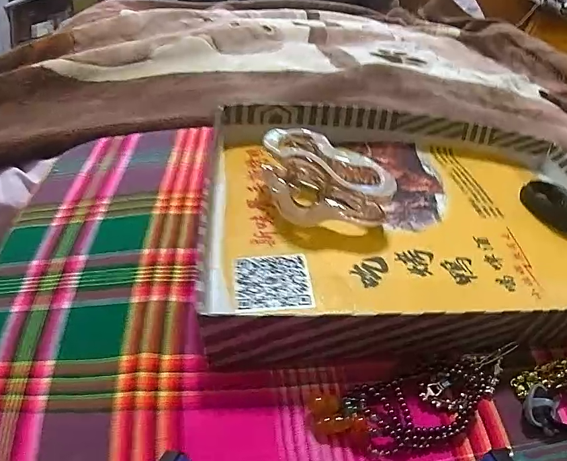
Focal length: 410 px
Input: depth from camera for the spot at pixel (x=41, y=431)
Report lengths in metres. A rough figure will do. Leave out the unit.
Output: 0.14
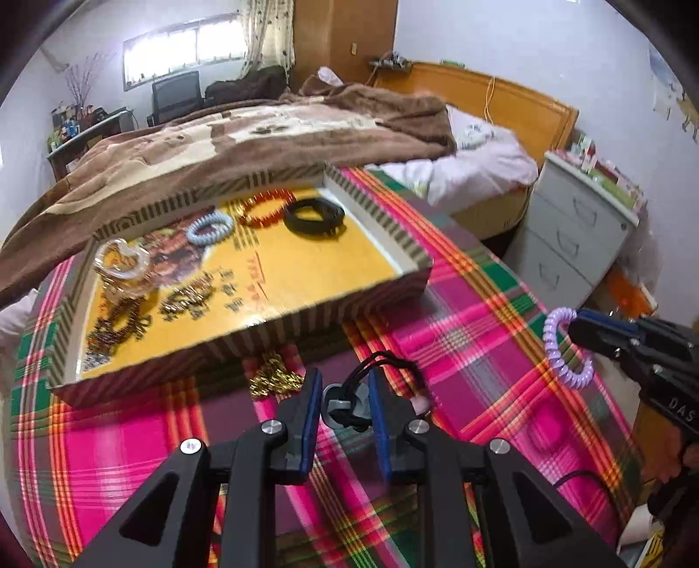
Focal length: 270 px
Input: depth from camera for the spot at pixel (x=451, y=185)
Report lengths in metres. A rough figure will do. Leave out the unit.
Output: 0.58
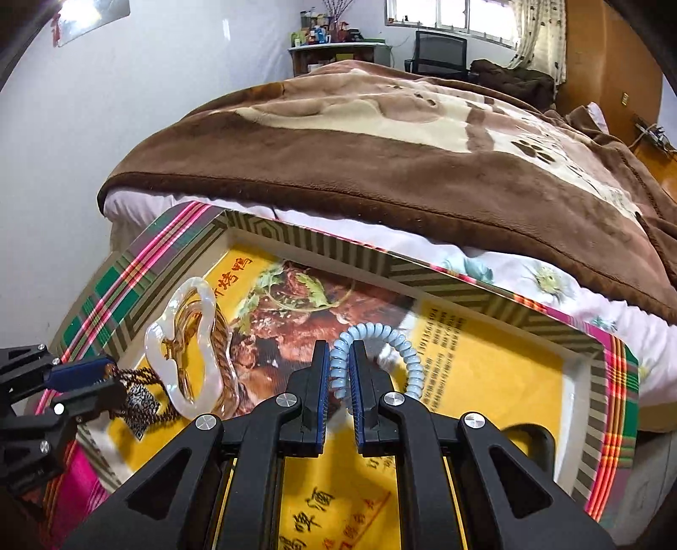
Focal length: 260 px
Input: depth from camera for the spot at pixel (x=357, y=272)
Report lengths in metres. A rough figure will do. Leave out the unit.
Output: 0.19
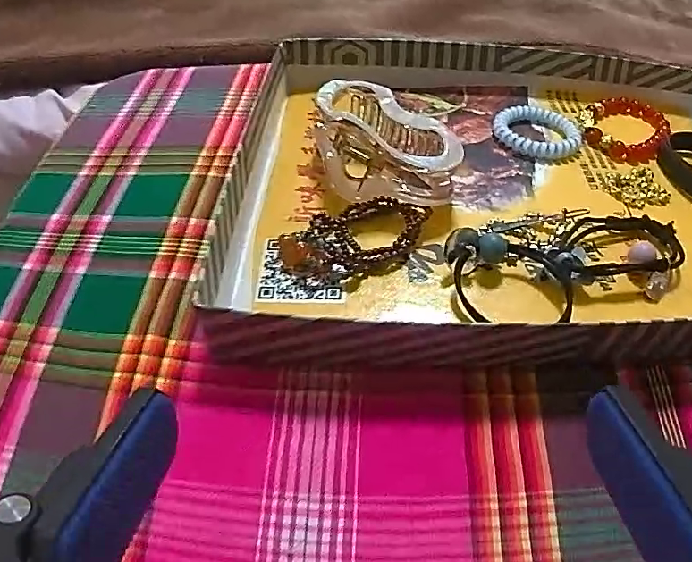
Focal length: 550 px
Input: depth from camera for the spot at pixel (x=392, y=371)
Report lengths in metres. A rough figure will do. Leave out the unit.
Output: 0.21
